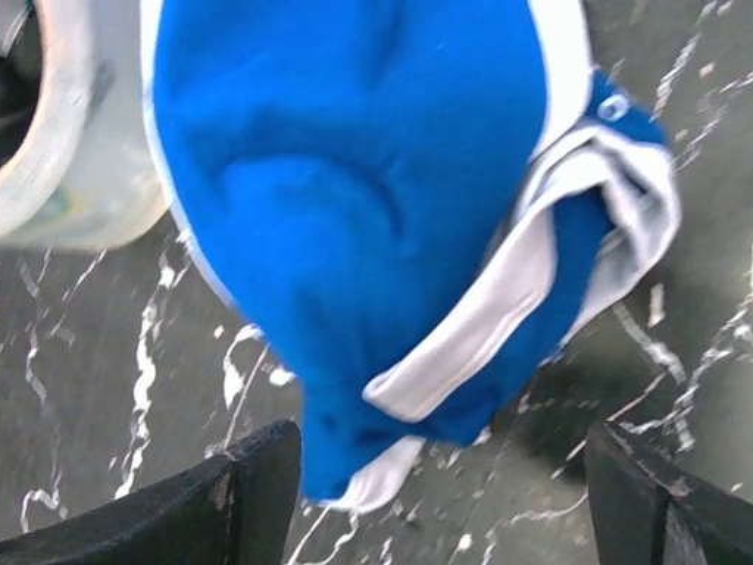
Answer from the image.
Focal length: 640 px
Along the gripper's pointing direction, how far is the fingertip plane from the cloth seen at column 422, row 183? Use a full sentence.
Along the tool axis, the cloth seen at column 422, row 183 sits beyond the tool tip by 1.4 in.
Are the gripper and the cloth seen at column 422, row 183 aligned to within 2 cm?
No
